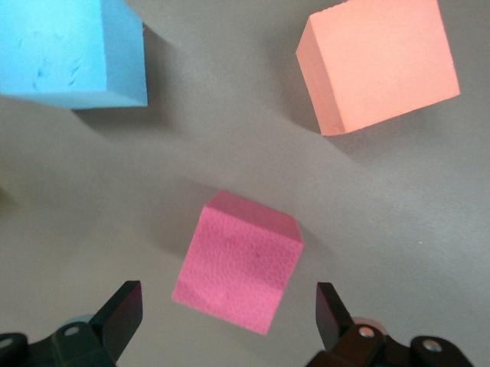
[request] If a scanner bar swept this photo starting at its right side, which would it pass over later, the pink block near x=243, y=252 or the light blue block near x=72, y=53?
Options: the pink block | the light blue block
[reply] the light blue block
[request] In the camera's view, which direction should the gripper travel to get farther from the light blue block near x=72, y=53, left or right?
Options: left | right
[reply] right
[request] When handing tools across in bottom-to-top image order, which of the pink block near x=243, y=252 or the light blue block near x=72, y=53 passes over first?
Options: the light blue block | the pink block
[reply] the pink block
